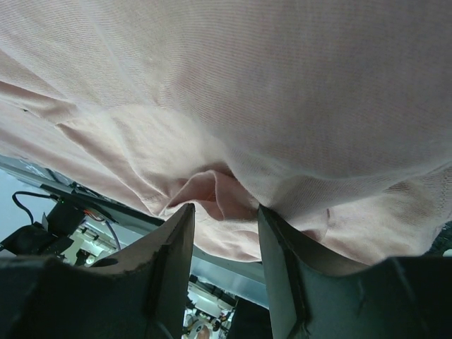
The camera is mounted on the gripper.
fingertip-to-cloth near (x=305, y=109) lateral offset: 22 millimeters to the right.
